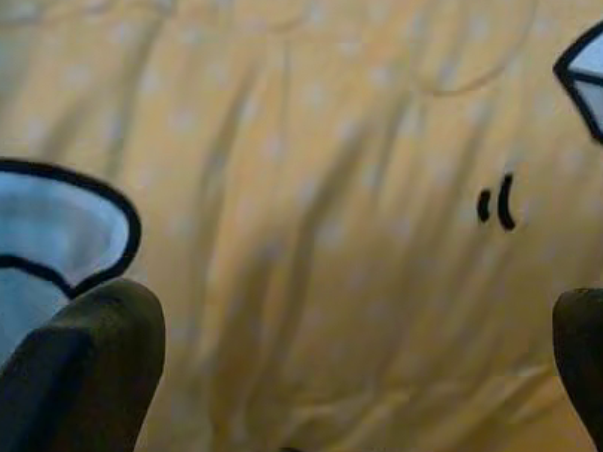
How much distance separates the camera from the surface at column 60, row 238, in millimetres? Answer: From the lens, the surface at column 60, row 238 is about 231mm away.
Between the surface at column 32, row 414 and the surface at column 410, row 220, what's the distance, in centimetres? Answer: In the real scene, the surface at column 32, row 414 and the surface at column 410, row 220 are separated by 20.0cm, point to point.
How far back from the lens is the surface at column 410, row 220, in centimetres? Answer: The camera is separated from the surface at column 410, row 220 by 24.7cm.
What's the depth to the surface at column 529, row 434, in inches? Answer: Measured from the camera, the surface at column 529, row 434 is 13.4in away.
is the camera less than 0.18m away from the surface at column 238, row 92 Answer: no
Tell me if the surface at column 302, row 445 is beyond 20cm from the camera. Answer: yes
